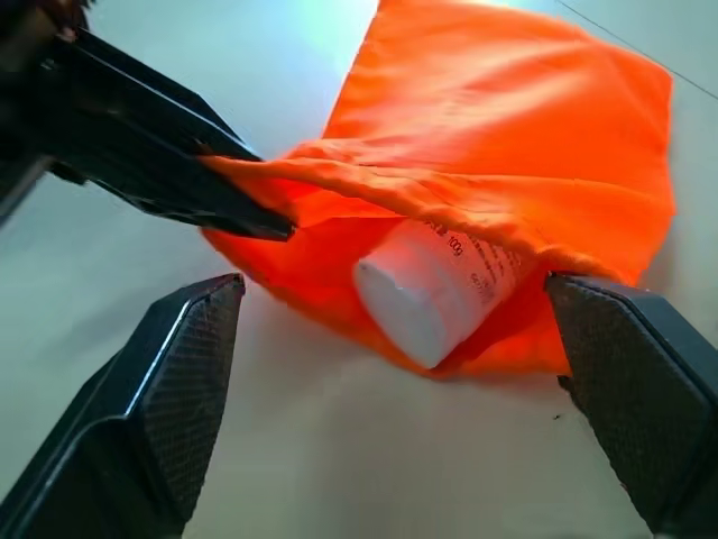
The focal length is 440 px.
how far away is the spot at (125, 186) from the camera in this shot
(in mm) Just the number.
113

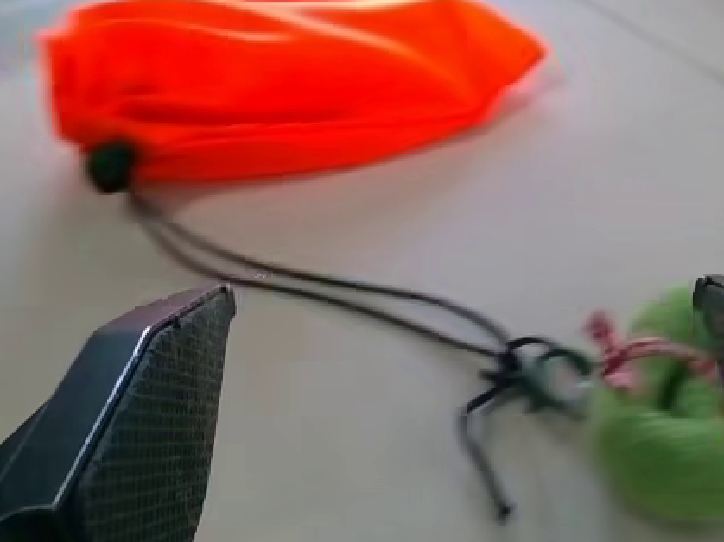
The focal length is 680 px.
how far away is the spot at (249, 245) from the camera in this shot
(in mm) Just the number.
232

